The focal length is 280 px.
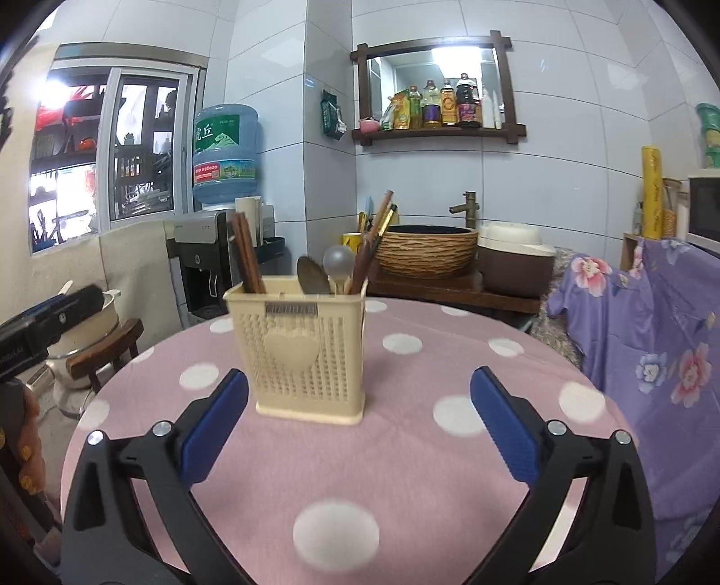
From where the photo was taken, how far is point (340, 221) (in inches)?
46.97

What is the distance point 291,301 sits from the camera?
25.1 centimetres

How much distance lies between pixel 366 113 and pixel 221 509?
4.677 feet

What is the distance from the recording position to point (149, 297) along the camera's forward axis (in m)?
0.882

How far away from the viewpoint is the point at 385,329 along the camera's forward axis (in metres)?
0.535

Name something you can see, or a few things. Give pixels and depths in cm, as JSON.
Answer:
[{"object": "woven basin", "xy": [425, 249], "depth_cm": 79.7}, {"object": "pink polka-dot table", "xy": [405, 473], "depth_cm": 22.3}, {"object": "beige perforated utensil holder", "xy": [304, 349], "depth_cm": 26.7}]

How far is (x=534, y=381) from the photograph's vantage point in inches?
13.07

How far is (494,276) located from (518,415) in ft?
2.275

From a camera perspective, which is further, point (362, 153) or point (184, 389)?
point (362, 153)

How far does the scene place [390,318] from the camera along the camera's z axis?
22.87 inches

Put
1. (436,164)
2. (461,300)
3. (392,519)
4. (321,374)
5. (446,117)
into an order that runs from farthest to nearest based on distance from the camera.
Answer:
(436,164), (446,117), (461,300), (321,374), (392,519)

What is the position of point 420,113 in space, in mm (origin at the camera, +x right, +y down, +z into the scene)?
(263, -754, 980)

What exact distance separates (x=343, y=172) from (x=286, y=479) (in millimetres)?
1194

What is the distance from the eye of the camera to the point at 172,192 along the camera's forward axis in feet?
3.132

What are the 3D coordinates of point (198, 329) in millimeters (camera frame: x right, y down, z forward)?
(-351, 84, 531)

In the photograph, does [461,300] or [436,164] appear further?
[436,164]

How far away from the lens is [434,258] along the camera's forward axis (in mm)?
806

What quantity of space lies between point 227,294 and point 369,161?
115.8 centimetres
